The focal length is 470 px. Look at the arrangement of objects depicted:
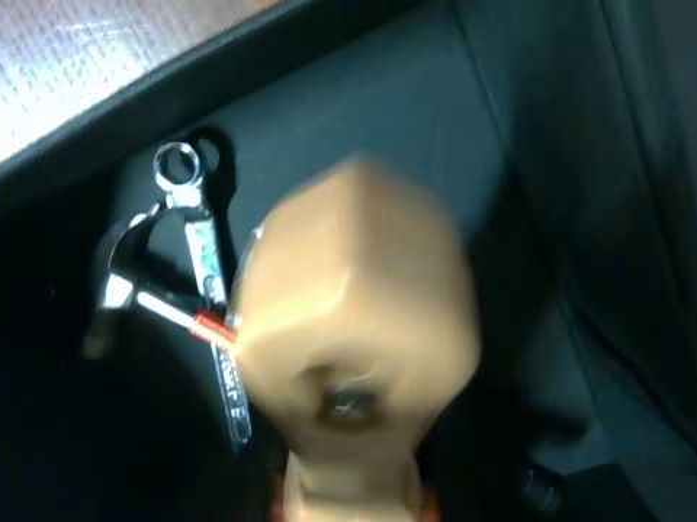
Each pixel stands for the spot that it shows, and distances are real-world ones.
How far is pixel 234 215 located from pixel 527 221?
103 mm

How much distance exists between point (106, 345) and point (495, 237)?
0.499 ft

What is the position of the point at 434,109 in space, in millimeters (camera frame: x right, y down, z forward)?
(28, -49, 153)

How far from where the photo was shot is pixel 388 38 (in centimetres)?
14.6

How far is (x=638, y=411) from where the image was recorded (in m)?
0.160

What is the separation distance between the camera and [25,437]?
0.471ft

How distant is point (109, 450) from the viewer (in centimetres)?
17.0

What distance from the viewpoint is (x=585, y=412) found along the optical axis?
0.193 meters

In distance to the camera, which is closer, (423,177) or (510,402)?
(423,177)

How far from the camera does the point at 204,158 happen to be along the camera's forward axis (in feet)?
0.509

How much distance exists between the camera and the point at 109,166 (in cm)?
15.6

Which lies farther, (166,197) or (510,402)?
(510,402)

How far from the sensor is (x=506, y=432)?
0.197 m

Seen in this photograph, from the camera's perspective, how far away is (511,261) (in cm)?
17.1

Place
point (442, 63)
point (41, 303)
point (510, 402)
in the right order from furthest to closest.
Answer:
1. point (510, 402)
2. point (41, 303)
3. point (442, 63)

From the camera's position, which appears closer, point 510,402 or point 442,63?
point 442,63

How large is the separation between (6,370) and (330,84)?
14.0cm

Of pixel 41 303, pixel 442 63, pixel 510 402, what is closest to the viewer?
pixel 442 63

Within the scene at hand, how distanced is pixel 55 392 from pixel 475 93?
0.175m

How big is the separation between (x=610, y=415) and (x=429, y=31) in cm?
15.5

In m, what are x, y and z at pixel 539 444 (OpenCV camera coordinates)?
(0.080, 0.077, 0.199)

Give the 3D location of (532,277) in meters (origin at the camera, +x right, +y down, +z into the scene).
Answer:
(0.067, 0.006, 0.173)
